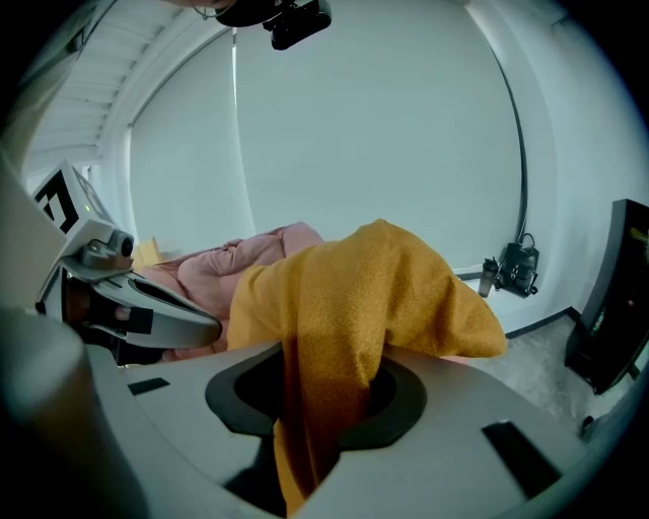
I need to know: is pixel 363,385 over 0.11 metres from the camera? no
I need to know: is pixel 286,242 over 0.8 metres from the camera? no
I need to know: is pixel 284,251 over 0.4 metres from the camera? yes
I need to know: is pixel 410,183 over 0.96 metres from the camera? no
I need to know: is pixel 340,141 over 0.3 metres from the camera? yes
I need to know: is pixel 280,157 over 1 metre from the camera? no
